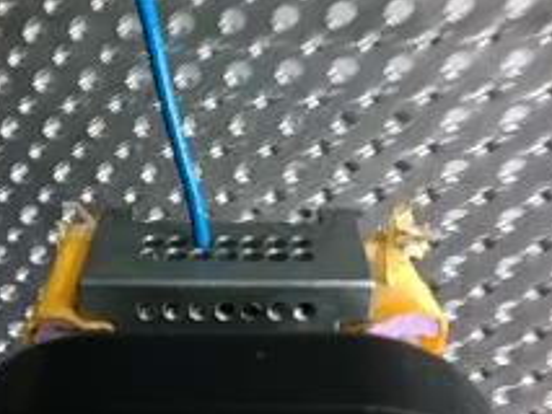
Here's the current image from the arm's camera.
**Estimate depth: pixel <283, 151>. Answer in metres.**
It's 0.306 metres away.

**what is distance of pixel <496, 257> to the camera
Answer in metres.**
It's roughly 0.307 metres from the lens.

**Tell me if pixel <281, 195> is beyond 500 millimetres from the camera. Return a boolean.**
false

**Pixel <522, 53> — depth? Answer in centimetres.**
Maybe 27.8 centimetres.

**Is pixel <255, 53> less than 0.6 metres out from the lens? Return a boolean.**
true

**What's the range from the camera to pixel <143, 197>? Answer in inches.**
It's about 12.8 inches away.

